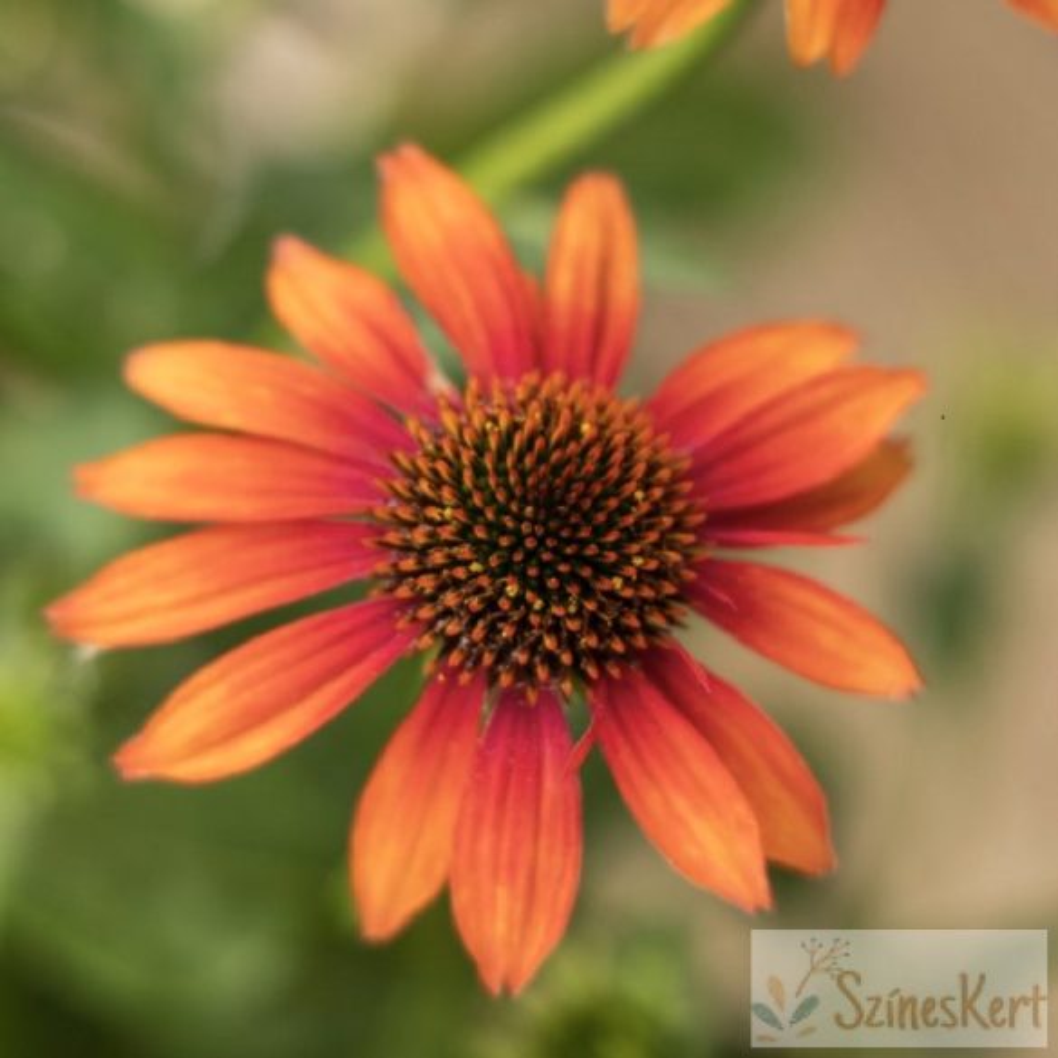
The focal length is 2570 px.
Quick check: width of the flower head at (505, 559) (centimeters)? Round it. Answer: I'd say 8 cm.
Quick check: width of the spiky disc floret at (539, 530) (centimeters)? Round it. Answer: I'd say 3 cm.
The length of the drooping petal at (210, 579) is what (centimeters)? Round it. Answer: About 3 cm, I think.
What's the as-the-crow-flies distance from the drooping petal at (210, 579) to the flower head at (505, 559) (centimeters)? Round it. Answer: That's roughly 3 cm.
